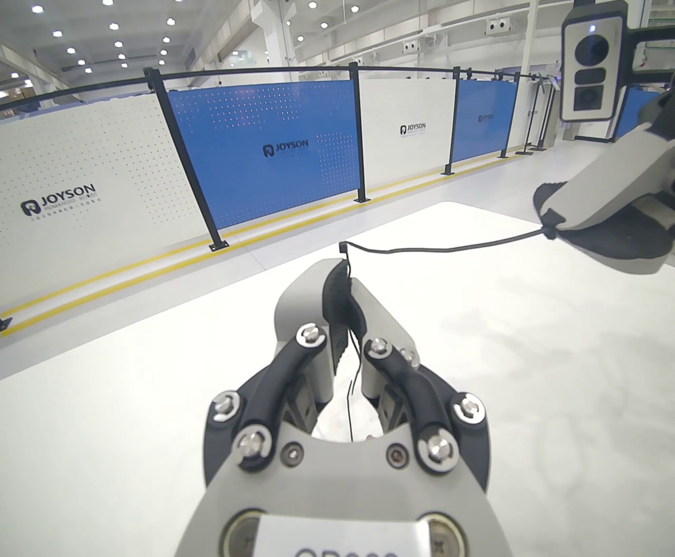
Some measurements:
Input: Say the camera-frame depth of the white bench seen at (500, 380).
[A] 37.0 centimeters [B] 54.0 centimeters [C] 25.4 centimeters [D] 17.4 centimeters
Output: C
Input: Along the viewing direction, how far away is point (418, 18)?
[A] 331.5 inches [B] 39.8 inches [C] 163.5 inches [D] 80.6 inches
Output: C
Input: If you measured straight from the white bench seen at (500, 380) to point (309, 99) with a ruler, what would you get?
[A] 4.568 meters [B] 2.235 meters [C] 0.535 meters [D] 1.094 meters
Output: B
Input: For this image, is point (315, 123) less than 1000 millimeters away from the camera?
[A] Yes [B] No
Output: B
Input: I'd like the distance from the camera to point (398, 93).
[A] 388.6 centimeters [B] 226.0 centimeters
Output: B
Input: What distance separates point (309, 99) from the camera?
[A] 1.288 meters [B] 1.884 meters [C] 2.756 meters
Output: B
